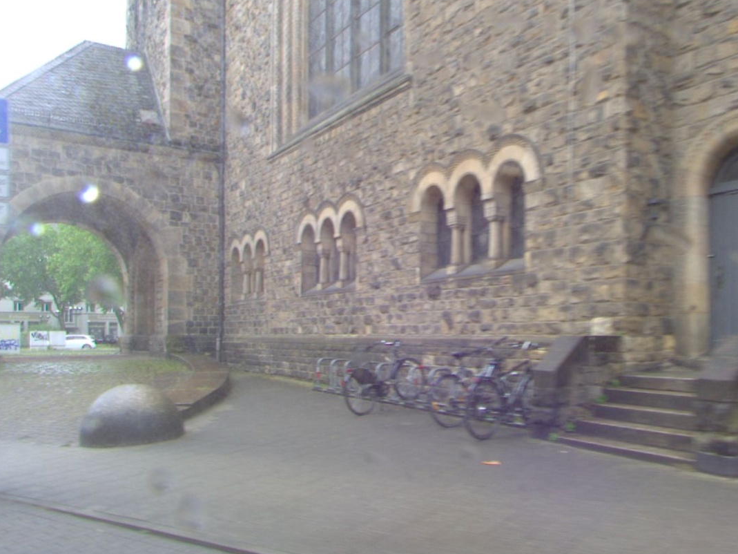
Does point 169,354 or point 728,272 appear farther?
point 169,354

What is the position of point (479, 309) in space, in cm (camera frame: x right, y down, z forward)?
(182, 51, 1096)

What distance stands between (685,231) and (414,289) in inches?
204

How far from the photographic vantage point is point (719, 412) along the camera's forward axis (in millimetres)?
5879

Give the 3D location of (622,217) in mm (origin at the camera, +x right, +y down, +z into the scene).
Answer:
(3272, -746, 8561)

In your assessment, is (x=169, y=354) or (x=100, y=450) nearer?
(x=100, y=450)

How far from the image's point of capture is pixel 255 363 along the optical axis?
19429mm

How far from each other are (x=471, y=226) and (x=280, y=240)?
25.6ft

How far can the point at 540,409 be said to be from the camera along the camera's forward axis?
7.86m

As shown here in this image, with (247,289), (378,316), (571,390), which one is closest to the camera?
(571,390)

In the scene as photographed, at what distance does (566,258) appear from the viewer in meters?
9.34

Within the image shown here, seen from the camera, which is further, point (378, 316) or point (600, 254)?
point (378, 316)

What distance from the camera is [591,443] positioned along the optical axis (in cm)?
722

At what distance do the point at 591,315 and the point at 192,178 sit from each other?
1622 cm

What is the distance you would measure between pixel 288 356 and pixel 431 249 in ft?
20.4

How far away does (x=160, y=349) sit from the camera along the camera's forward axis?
22029mm

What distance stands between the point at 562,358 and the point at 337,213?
859 centimetres

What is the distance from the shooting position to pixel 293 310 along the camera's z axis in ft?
57.6

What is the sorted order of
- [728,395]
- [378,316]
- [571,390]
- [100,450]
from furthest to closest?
[378,316], [100,450], [571,390], [728,395]

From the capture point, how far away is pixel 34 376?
16.6m

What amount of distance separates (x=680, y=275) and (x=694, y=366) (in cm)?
119

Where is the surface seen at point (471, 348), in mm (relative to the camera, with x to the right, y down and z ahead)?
(1679, 1120, 10933)

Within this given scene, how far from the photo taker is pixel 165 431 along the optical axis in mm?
9023
